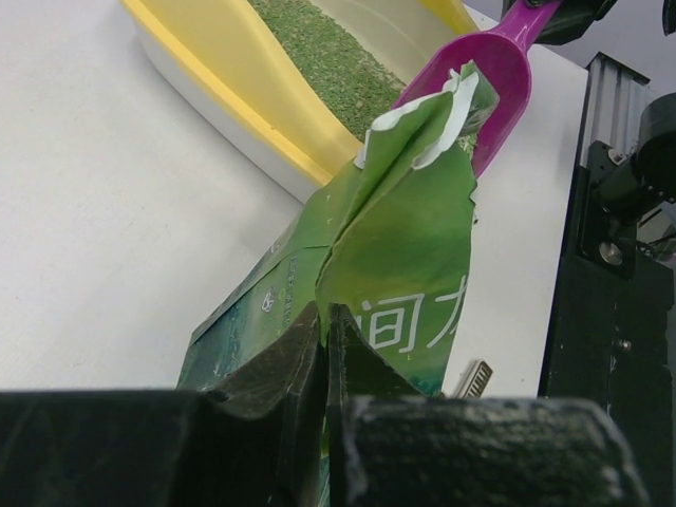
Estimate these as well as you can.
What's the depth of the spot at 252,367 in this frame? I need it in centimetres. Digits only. 9.0
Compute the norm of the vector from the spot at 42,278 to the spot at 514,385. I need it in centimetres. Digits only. 39.7
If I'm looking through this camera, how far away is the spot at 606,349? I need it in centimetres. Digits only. 44.6
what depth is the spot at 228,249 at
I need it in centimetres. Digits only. 39.5
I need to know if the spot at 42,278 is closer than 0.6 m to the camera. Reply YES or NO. YES
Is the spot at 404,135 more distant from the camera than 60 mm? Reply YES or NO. YES
